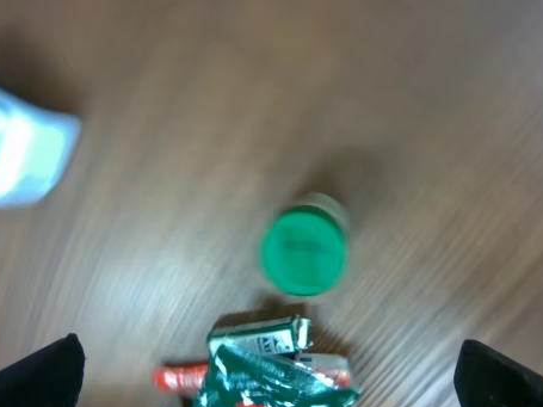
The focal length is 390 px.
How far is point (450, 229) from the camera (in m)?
0.34
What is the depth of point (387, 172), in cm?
33.7
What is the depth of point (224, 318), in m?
0.41
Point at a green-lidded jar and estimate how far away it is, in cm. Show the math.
Pixel: (306, 246)
Opposite edges: (263, 244), (347, 244)
Size in the image = 347 - 263 = 84 px
Physical size: about 6.1 cm
Distance from the camera = focal length * physical size / size in the image = 390 * 6.1 / 84 = 28.3 cm
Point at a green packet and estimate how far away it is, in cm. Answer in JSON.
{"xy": [264, 393], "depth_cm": 36.4}
